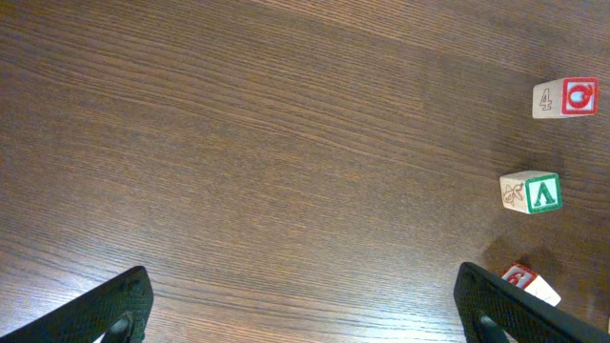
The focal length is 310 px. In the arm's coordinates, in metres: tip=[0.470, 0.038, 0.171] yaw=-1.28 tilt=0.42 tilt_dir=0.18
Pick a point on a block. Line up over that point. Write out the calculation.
Block: pixel (566, 96)
Where the gripper would land: (294, 202)
Offset right in the picture ≈ 0.219 m
Offset up in the picture ≈ 0.091 m
Picture right, in the arm's axes = (cos(yaw), sin(yaw)) = (cos(-1.28), sin(-1.28)) = (0.287, -0.958)
Picture up, in the arm's axes = (-sin(yaw), cos(yaw)) = (0.958, 0.287)
Move = offset right × picture right + offset up × picture up = 0.219 × (0.287, -0.958) + 0.091 × (0.958, 0.287) = (0.150, -0.184) m
Target = tip + move = (0.470, 0.038) + (0.150, -0.184) = (0.620, -0.146) m
Distance to move = √(0.150² + (-0.184)²) = 0.237 m
Lined up to begin with (within 0.02 m)? 0.237 ≥ 0.02, so no
